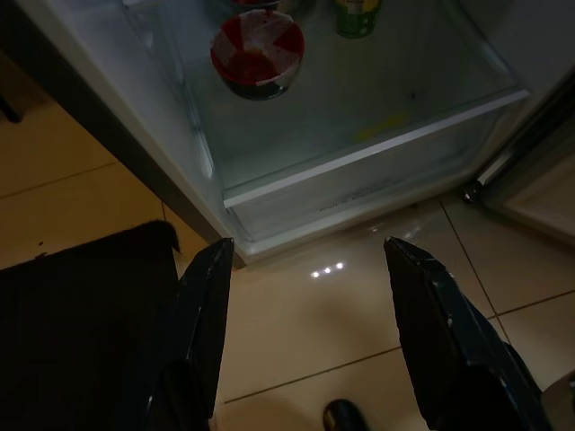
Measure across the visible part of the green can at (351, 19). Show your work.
Real span ≈ 5.5 cm
Edge pixels: (336, 19), (375, 19)
Span in pixels = 375 - 336 = 39 px
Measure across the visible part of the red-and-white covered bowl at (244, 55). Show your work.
Real span ≈ 12.0 cm
Edge pixels: (210, 55), (303, 55)
Span in pixels = 303 - 210 = 93 px
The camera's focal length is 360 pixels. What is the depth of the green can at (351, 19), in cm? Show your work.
Depth = focal length * real span / span in pixels = 360 * 5.5 / 39 = 50.8 cm
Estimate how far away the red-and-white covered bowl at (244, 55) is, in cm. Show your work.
Depth = focal length * real span / span in pixels = 360 * 12.0 / 93 = 46.5 cm
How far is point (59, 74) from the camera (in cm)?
20.5
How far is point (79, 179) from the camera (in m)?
0.851
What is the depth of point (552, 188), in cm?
57.2
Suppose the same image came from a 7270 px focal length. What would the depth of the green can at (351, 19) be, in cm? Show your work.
Depth = focal length * real span / span in pixels = 7270 * 5.5 / 39 = 1025.3 cm
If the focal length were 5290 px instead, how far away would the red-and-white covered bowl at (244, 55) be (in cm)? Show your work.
Depth = focal length * real span / span in pixels = 5290 * 12.0 / 93 = 682.6 cm
